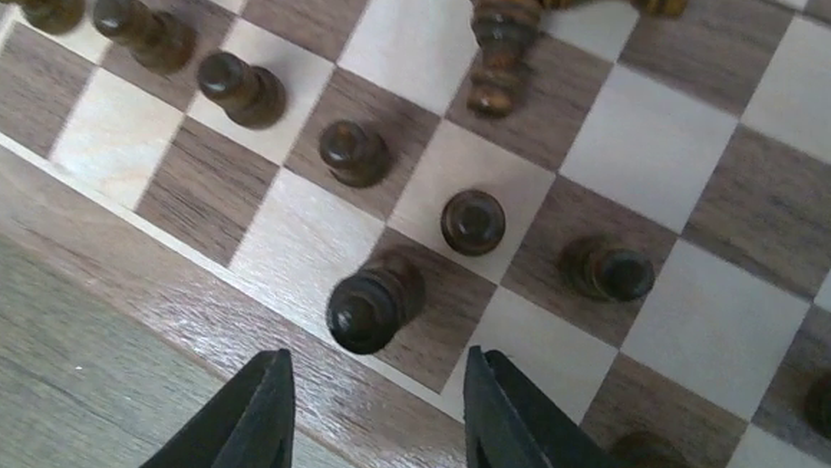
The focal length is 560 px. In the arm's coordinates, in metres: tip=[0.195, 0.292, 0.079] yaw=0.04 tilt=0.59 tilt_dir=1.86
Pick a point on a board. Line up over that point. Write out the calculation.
Board: at (673, 135)
Going straight down, the gripper lands at: (404, 346)
Gap right in the image ≈ 0.063 m
Gap up in the image ≈ 0.051 m
Image right, in the arm's axes = (cos(yaw), sin(yaw)) = (cos(0.04), sin(0.04)) = (0.999, 0.040)
Image up, in the arm's axes = (-sin(yaw), cos(yaw)) = (-0.040, 0.999)
Move = gap right × image right + gap up × image up = 0.063 × (0.999, 0.040) + 0.051 × (-0.040, 0.999) = (0.061, 0.053) m
New position = tip + move = (0.195, 0.292) + (0.061, 0.053) = (0.256, 0.345) m
Distance to move = √(0.061² + 0.053²) = 0.081 m
Lined up to begin with (within 0.02 m)? 0.081 ≥ 0.02, so no
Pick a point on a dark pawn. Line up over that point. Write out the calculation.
Dark pawn: at (249, 92)
Going straight down, the gripper lands at: (404, 346)
Gap right in the image ≈ -0.033 m
Gap up in the image ≈ 0.058 m
Image right, in the arm's axes = (cos(yaw), sin(yaw)) = (cos(0.04), sin(0.04)) = (0.999, 0.040)
Image up, in the arm's axes = (-sin(yaw), cos(yaw)) = (-0.040, 0.999)
Move = gap right × image right + gap up × image up = -0.033 × (0.999, 0.040) + 0.058 × (-0.040, 0.999) = (-0.035, 0.057) m
New position = tip + move = (0.195, 0.292) + (-0.035, 0.057) = (0.160, 0.349) m
Distance to move = √((-0.035)² + 0.057²) = 0.067 m
Lined up to begin with (within 0.02 m)? 0.067 ≥ 0.02, so no
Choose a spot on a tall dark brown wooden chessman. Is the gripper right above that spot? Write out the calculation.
Tall dark brown wooden chessman: at (50, 2)
Going straight down, the gripper lands at: (404, 346)
Gap right in the image ≈ -0.093 m
Gap up in the image ≈ 0.088 m
Image right, in the arm's axes = (cos(yaw), sin(yaw)) = (cos(0.04), sin(0.04)) = (0.999, 0.040)
Image up, in the arm's axes = (-sin(yaw), cos(yaw)) = (-0.040, 0.999)
Move = gap right × image right + gap up × image up = -0.093 × (0.999, 0.040) + 0.088 × (-0.040, 0.999) = (-0.096, 0.084) m
New position = tip + move = (0.195, 0.292) + (-0.096, 0.084) = (0.099, 0.376) m
Distance to move = √((-0.096)² + 0.084²) = 0.128 m
Lined up (within 0.02 m)? 0.128 ≥ 0.02, so no
